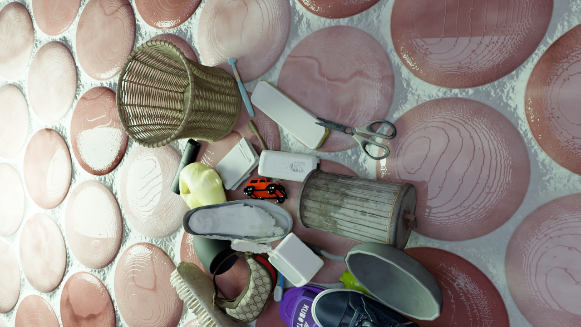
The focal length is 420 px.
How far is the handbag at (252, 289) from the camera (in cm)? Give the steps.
Opposite edges: (244, 252), (244, 322)
True size ≈ 16.0 cm
Apparent size = 322 - 252 = 70 px
Distance from the camera = focal length · true size / apparent size = 420 · 16.0 / 70 = 96.0 cm
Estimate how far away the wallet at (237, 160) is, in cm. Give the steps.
Opposite edges: (254, 149), (222, 182)
True size ≈ 11.0 cm
Apparent size = √((254 - 222)² + (182 - 149)²) = 46 px
Distance from the camera = focal length · true size / apparent size = 420 · 11.0 / 46 = 100.4 cm
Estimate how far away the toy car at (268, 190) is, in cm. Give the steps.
Opposite edges: (243, 189), (287, 197)
True size ≈ 10.0 cm
Apparent size = √((287 - 243)² + (197 - 189)²) = 45 px
Distance from the camera = focal length · true size / apparent size = 420 · 10.0 / 45 = 93.3 cm
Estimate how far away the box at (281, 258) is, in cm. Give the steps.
Opposite edges: (236, 240), (307, 283)
True size ≈ 17.3 cm
Apparent size = √((307 - 236)² + (283 - 240)²) = 83 px
Distance from the camera = focal length · true size / apparent size = 420 · 17.3 / 83 = 87.5 cm
